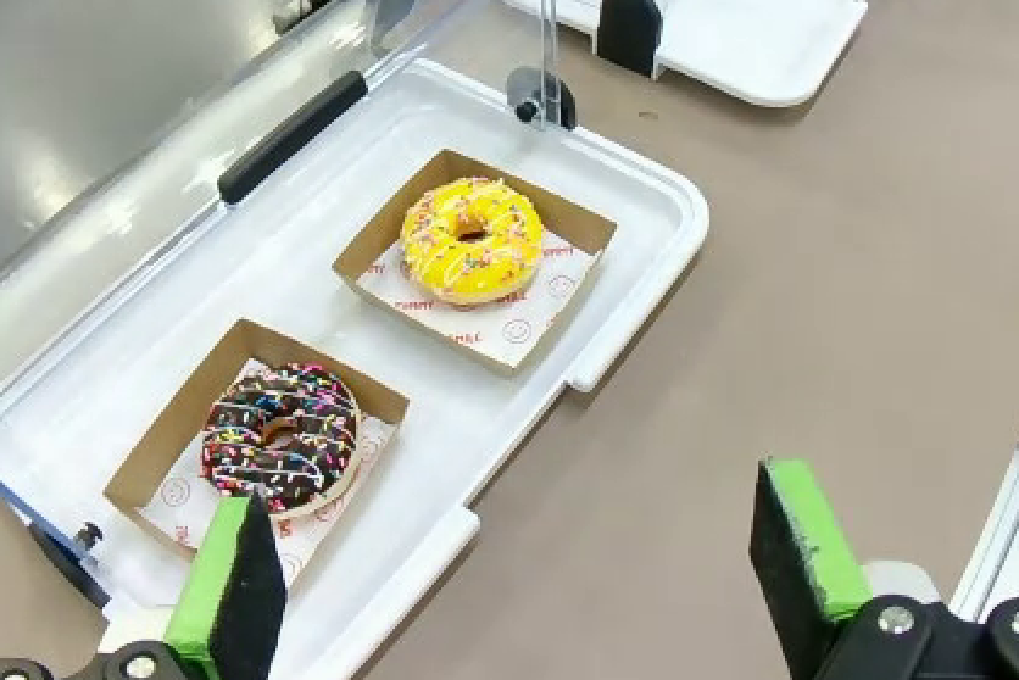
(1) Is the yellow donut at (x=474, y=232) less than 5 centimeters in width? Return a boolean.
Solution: false
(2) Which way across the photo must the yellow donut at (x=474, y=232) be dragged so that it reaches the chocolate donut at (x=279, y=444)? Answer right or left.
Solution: left
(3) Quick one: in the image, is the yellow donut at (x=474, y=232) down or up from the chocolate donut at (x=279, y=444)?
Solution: up
